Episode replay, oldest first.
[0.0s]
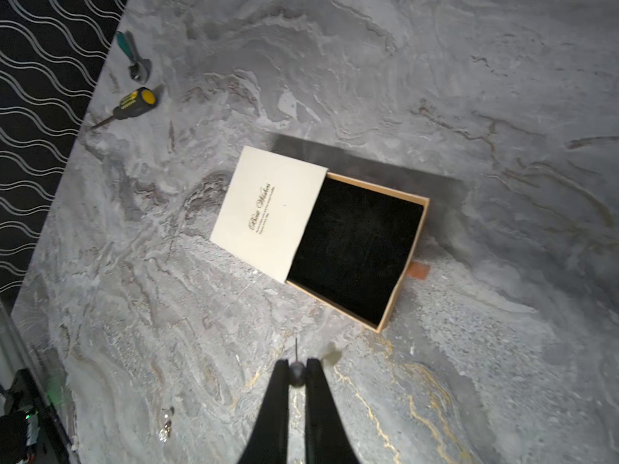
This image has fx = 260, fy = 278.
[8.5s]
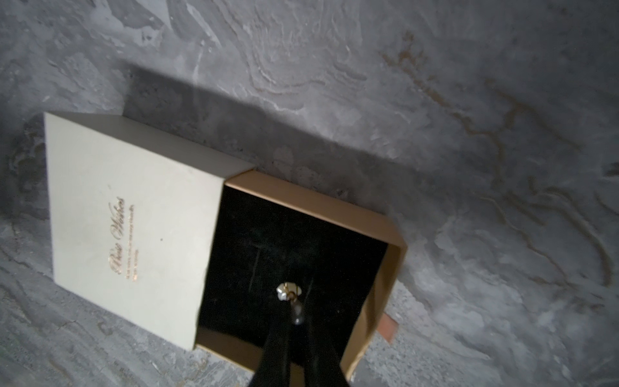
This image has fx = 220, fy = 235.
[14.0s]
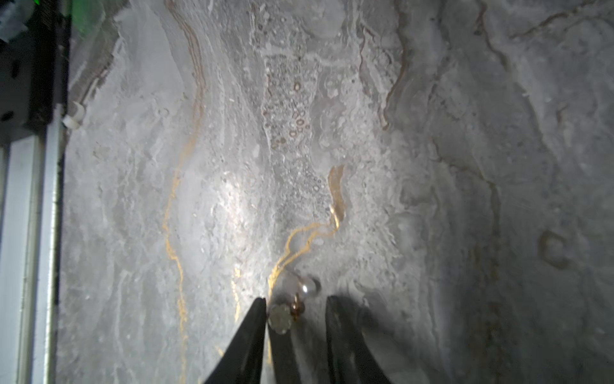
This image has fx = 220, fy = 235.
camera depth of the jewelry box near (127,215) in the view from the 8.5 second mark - 10.2 cm
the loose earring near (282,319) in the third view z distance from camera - 9.9 cm
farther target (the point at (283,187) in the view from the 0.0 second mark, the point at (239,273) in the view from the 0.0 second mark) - the point at (239,273) in the view from the 0.0 second mark
